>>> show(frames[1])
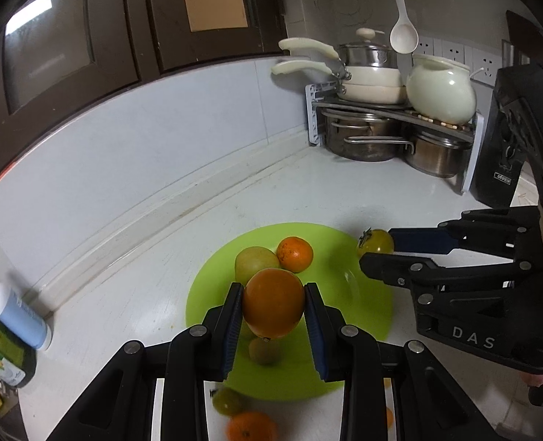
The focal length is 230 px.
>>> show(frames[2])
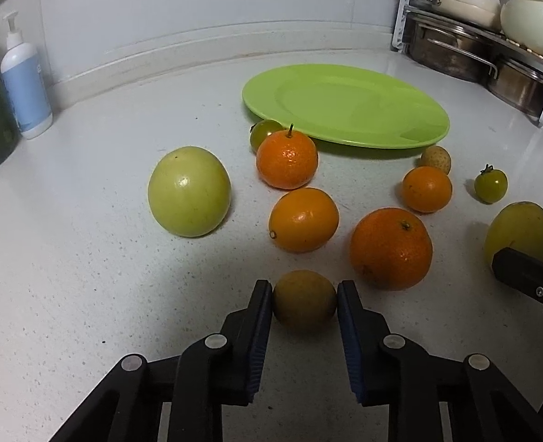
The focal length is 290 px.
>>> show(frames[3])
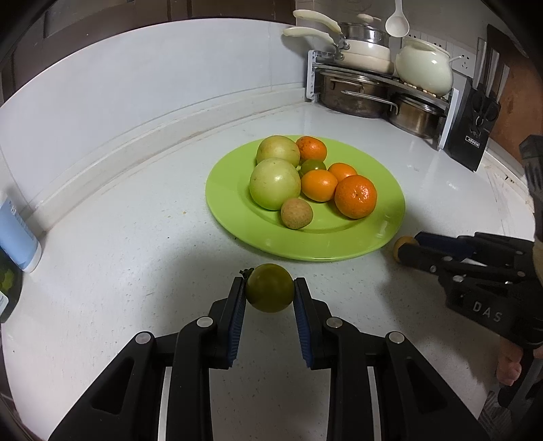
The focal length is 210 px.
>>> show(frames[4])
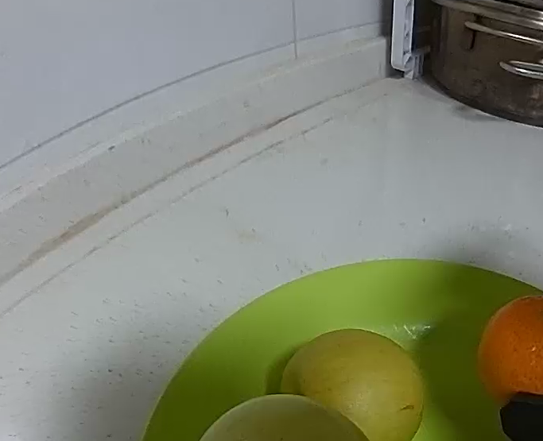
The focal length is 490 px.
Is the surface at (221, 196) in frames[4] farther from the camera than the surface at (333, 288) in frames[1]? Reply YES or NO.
YES
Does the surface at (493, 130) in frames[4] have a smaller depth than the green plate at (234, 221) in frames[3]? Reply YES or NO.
NO
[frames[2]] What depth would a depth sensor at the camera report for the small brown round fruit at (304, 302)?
about 4.2 inches
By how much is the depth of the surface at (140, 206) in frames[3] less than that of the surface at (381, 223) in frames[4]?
2.6 inches
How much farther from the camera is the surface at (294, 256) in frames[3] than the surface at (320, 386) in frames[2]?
1.8 inches
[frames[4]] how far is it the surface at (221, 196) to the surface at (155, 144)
about 2.4 inches
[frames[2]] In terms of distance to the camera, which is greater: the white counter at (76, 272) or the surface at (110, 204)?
the surface at (110, 204)
